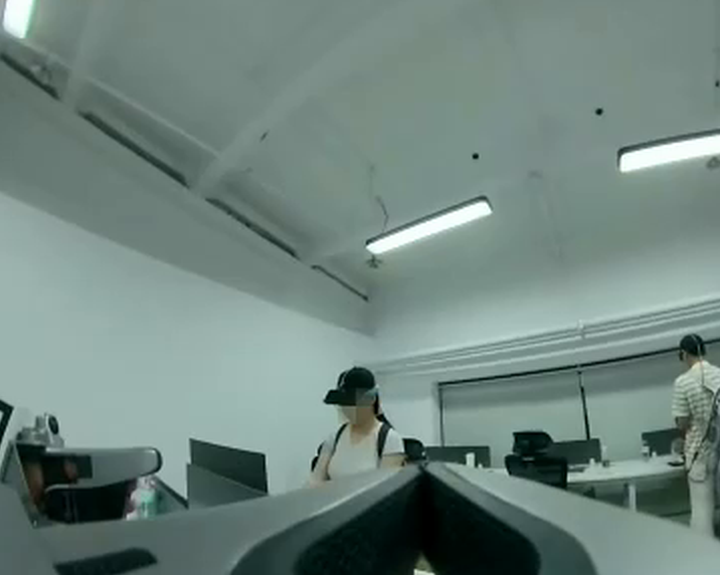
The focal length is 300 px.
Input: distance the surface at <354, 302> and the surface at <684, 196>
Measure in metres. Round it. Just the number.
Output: 4.25
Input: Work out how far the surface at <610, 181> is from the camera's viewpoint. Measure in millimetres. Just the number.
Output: 2210
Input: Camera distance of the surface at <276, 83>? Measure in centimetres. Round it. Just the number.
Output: 211
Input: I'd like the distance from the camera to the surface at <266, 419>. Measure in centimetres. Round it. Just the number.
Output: 286
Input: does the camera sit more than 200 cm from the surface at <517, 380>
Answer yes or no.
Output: Yes
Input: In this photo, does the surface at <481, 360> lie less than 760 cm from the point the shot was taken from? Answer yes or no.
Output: Yes
